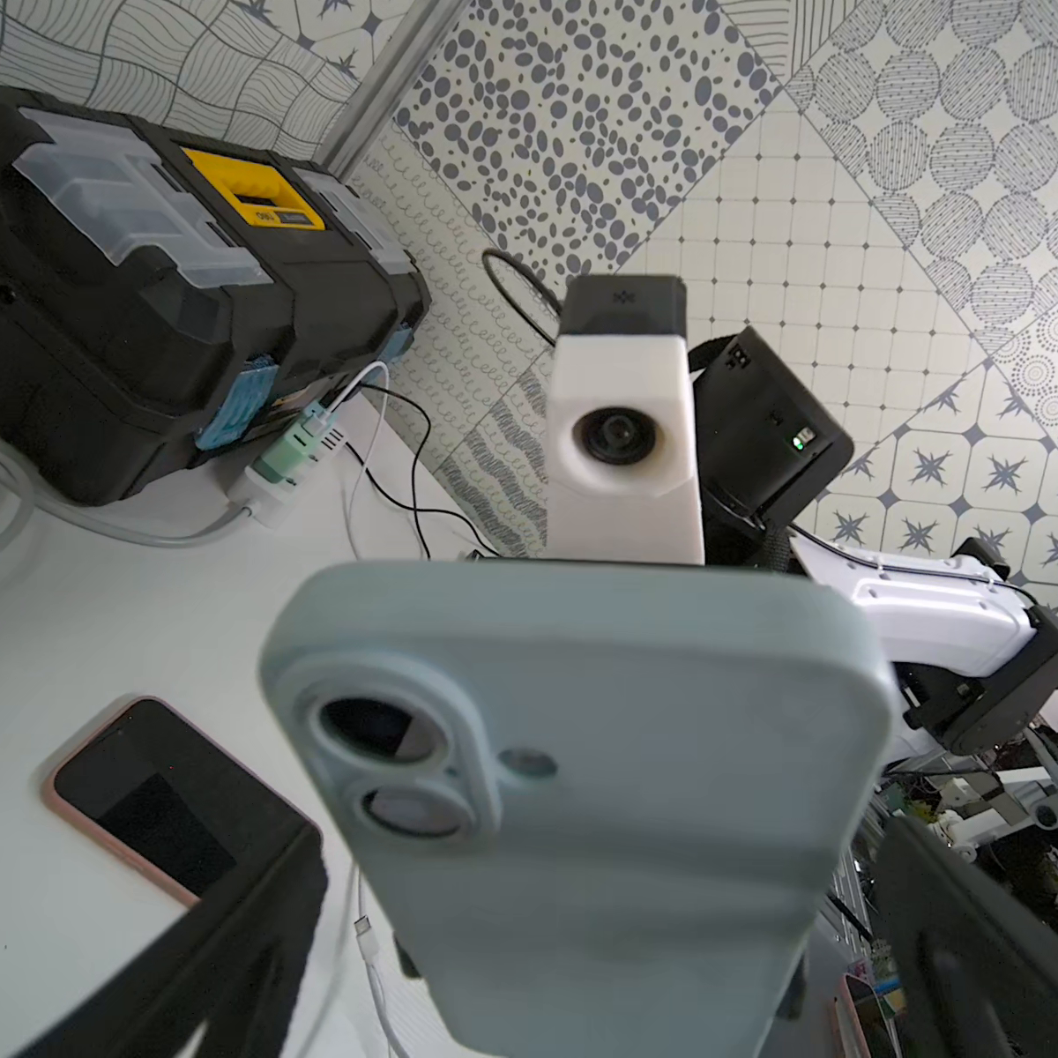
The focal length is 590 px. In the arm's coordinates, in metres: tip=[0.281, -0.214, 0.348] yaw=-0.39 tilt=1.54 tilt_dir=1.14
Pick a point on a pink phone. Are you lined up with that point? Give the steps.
Pink phone: at (145, 787)
Going straight down, the gripper lands at: (439, 958)
Error right in the picture ≈ -0.041 m
Error up in the picture ≈ 0.171 m
Picture right, in the arm's axes = (cos(yaw), sin(yaw)) = (cos(-0.39), sin(-0.39)) = (0.925, -0.380)
Picture up, in the arm's axes = (-sin(yaw), cos(yaw)) = (0.380, 0.925)
Move = error right × picture right + error up × picture up = -0.041 × (0.925, -0.380) + 0.171 × (0.380, 0.925) = (0.027, 0.174) m
Goal = tip + move = (0.281, -0.214) + (0.027, 0.174) = (0.308, -0.040) m
Distance to move = √(0.027² + 0.174²) = 0.176 m
Lined up (within 0.02 m)? 0.176 ≥ 0.02, so no
